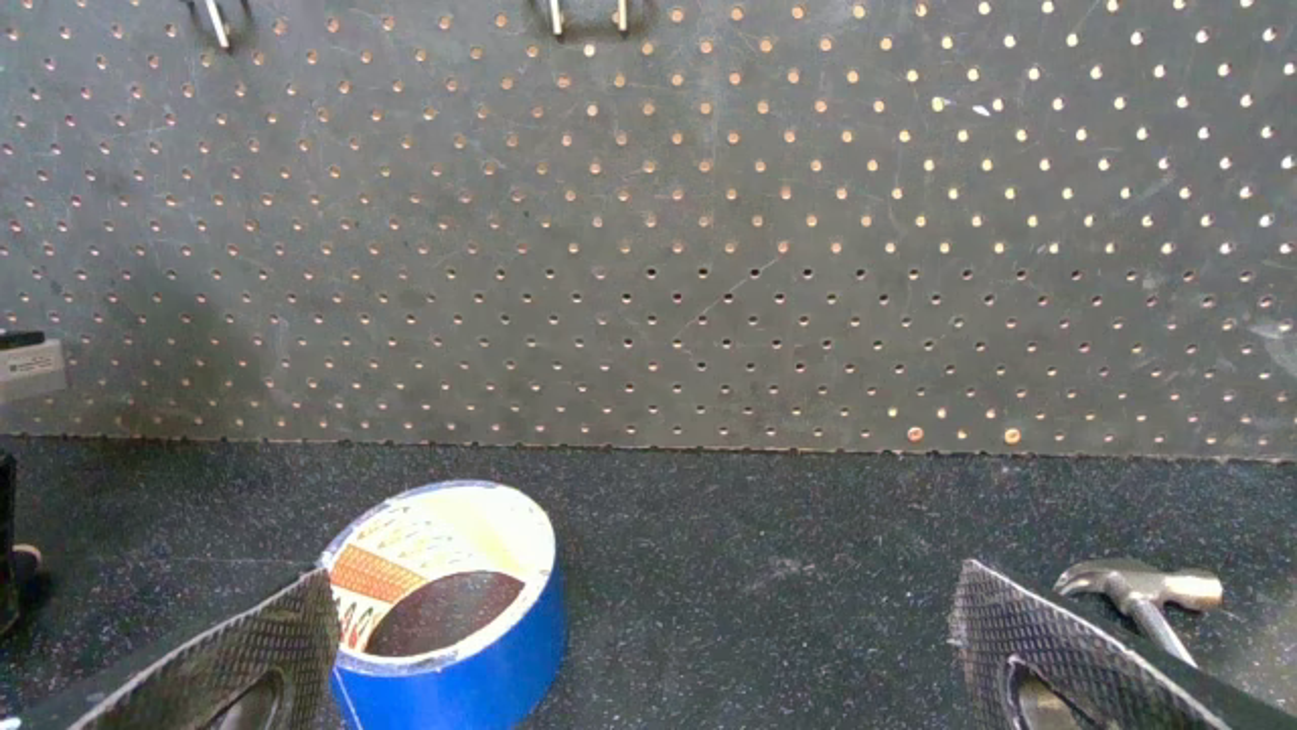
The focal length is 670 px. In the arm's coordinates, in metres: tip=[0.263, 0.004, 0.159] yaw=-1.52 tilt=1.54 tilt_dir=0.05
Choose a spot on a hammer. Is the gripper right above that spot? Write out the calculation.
Hammer: at (1135, 591)
Spot straight below the gripper: below the picture
Error right in the picture ≈ 0.190 m
Error up in the picture ≈ 0.115 m
Picture right, in the arm's axes = (cos(yaw), sin(yaw)) = (cos(-1.52), sin(-1.52)) = (0.051, -0.999)
Picture up, in the arm's axes = (-sin(yaw), cos(yaw)) = (0.999, 0.051)
Move = error right × picture right + error up × picture up = 0.190 × (0.051, -0.999) + 0.115 × (0.999, 0.051) = (0.125, -0.184) m
Target = tip + move = (0.263, 0.004) + (0.125, -0.184) = (0.388, -0.180) m
Distance to move = √(0.125² + (-0.184)²) = 0.222 m
Lined up (within 0.02 m)? 0.222 ≥ 0.02, so no
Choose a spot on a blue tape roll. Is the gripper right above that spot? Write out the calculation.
Blue tape roll: at (442, 597)
Spot straight below the gripper: below the picture
Error right in the picture ≈ -0.095 m
Error up in the picture ≈ 0.129 m
Picture right, in the arm's axes = (cos(yaw), sin(yaw)) = (cos(-1.52), sin(-1.52)) = (0.051, -0.999)
Picture up, in the arm's axes = (-sin(yaw), cos(yaw)) = (0.999, 0.051)
Move = error right × picture right + error up × picture up = -0.095 × (0.051, -0.999) + 0.129 × (0.999, 0.051) = (0.124, 0.101) m
Target = tip + move = (0.263, 0.004) + (0.124, 0.101) = (0.387, 0.105) m
Distance to move = √(0.124² + 0.101²) = 0.160 m
Lined up (within 0.02 m)? 0.160 ≥ 0.02, so no
